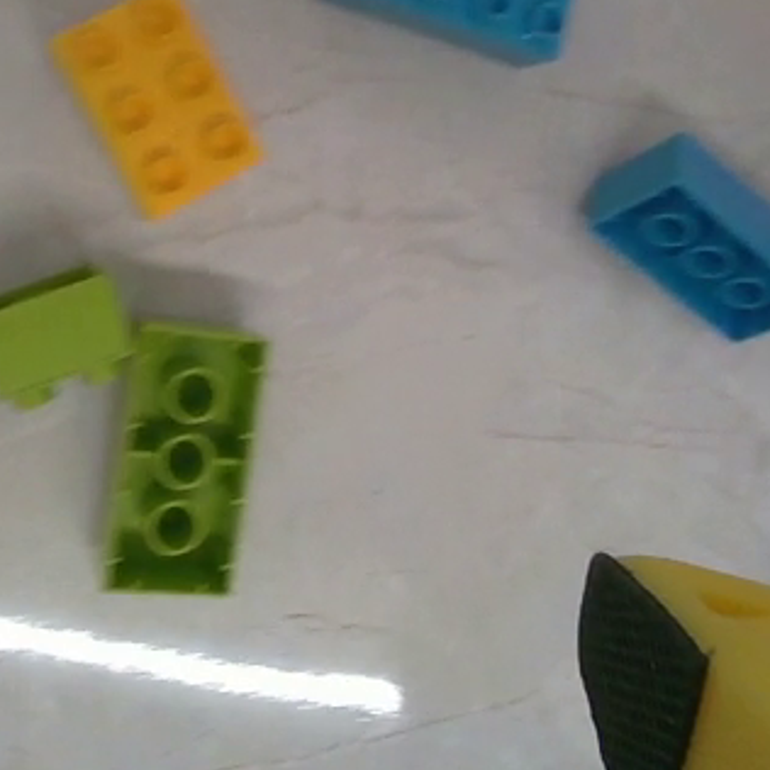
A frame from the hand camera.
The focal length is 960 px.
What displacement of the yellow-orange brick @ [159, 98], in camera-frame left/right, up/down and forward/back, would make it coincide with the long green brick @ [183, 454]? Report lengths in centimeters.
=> right: 0.5 centimetres, down: 8.4 centimetres, forward: 0.7 centimetres
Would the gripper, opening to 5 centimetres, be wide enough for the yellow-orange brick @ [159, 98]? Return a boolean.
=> true
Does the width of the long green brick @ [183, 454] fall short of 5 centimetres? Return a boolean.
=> true
